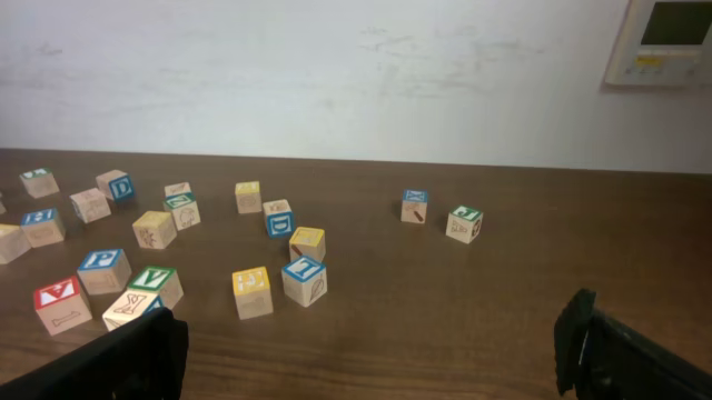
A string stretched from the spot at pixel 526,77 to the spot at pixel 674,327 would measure 0.383 metres.
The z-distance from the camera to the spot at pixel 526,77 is 0.553 metres.
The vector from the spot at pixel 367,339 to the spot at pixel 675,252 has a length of 0.380 metres.
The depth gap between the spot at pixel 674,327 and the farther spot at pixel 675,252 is 0.094 metres.
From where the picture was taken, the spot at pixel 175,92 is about 0.608 metres away.
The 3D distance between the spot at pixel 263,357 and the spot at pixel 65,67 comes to 0.622 metres.
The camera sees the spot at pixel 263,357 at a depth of 0.288 metres.
